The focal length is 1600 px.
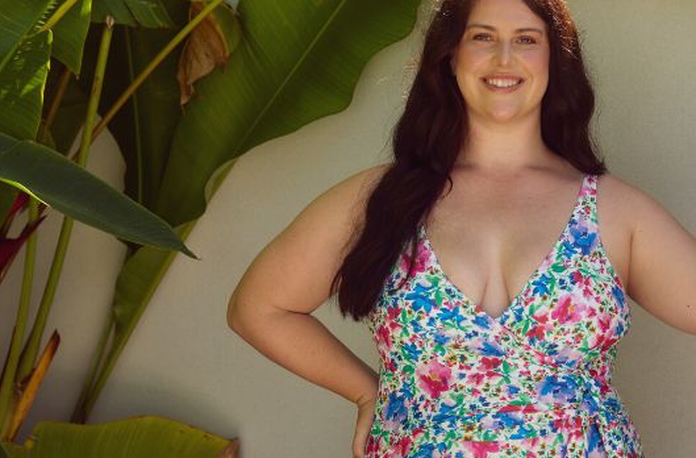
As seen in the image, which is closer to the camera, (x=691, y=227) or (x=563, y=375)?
(x=563, y=375)

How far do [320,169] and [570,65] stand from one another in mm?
1108

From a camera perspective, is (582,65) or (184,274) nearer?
(582,65)

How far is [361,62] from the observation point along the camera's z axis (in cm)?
389

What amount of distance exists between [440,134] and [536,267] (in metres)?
0.39

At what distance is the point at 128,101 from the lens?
413 cm

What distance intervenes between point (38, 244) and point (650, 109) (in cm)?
175

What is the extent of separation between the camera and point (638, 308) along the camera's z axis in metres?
3.77

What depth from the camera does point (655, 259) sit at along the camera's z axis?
3.02m

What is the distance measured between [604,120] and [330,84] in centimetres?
67

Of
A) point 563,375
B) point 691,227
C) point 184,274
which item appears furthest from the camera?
point 184,274

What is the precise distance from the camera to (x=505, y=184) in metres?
3.09

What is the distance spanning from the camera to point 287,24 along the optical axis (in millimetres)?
3907

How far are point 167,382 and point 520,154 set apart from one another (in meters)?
1.54

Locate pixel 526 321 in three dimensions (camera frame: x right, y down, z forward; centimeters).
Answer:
(32, 17, 289)

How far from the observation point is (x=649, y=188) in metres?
3.72

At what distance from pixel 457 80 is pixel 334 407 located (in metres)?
1.23

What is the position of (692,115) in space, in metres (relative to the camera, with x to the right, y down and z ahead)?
(0.80, -0.26, 3.67)

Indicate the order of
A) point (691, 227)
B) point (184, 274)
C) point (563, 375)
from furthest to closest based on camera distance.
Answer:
point (184, 274)
point (691, 227)
point (563, 375)

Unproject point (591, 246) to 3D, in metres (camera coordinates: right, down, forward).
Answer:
(0.45, 0.03, 2.97)

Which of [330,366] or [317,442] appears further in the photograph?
[317,442]

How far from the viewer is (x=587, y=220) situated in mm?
2997

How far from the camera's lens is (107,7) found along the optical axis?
3.73 metres
